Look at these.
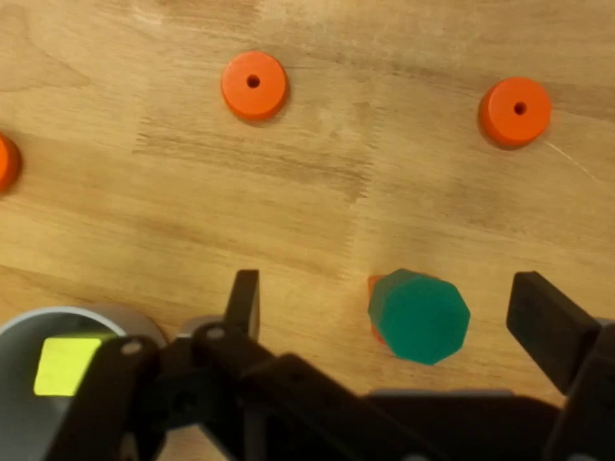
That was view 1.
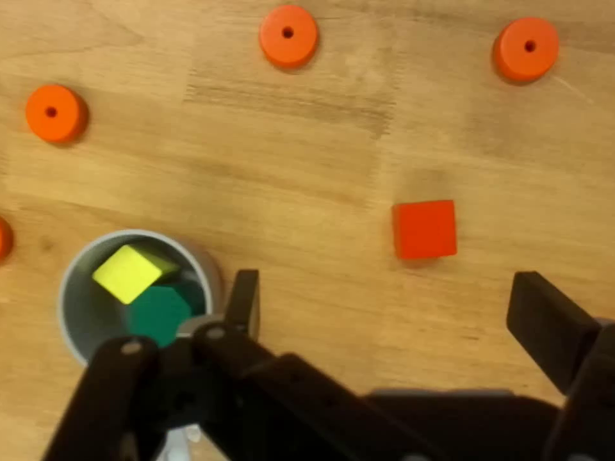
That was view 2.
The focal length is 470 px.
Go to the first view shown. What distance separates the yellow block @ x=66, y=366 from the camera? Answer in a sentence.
The yellow block @ x=66, y=366 sits about 22.7 cm away.
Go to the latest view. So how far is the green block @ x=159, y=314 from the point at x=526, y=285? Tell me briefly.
Roughly 19.8 cm in a straight line.
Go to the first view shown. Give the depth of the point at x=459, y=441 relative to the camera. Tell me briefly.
8.4 cm from the camera.
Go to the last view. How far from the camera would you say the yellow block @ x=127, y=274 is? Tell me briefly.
Around 27.2 cm.
